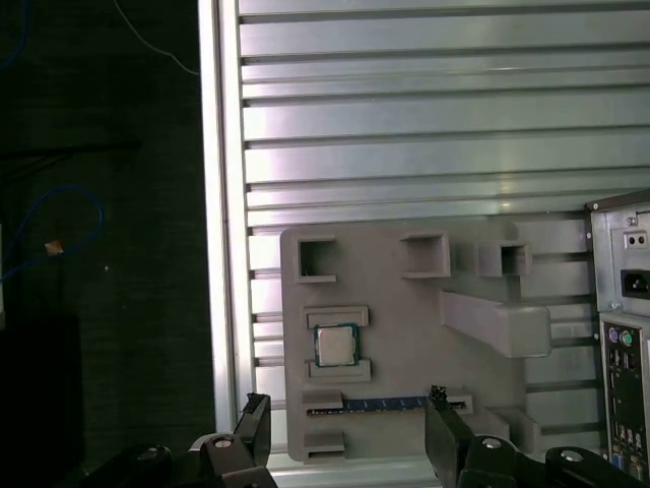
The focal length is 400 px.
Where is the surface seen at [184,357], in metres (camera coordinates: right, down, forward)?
(-0.422, 0.325, 1.199)

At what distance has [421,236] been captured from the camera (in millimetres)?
330

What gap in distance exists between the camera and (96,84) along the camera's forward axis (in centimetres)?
121.9

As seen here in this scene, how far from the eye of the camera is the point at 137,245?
1.206 m

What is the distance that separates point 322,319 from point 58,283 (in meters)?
1.161

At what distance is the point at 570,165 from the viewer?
37.8cm

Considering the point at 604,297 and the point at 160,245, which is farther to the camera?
the point at 160,245

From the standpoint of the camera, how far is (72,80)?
47.97 inches

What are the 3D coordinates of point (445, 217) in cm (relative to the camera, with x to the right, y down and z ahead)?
(11.2, -3.0, 37.5)

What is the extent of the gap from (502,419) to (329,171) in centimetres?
26.3

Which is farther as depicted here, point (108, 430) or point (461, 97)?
point (108, 430)

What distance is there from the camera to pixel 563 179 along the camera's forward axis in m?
0.378

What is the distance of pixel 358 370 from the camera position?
0.351 metres

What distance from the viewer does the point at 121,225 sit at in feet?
3.960

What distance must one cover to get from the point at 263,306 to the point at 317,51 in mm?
244

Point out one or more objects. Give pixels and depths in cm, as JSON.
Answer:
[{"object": "blue-edged strip", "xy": [381, 404], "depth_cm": 34.8}]

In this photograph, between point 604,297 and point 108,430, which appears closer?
point 604,297

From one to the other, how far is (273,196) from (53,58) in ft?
4.188
